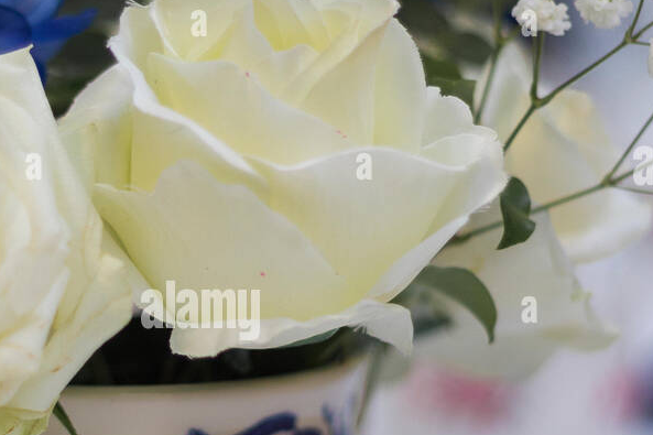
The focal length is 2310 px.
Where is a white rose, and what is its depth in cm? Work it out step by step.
Pixel: (280, 156)
Endpoints: (87, 88), (460, 224)
Apparent span = √((460 - 87)² + (224 - 88)²) = 397 px
True span ≈ 6.6 cm
Depth = focal length · true span / apparent span = 2310 · 6.6 / 397 = 38.4 cm
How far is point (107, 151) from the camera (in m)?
0.395
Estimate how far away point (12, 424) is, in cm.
38.3
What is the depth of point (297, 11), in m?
0.397
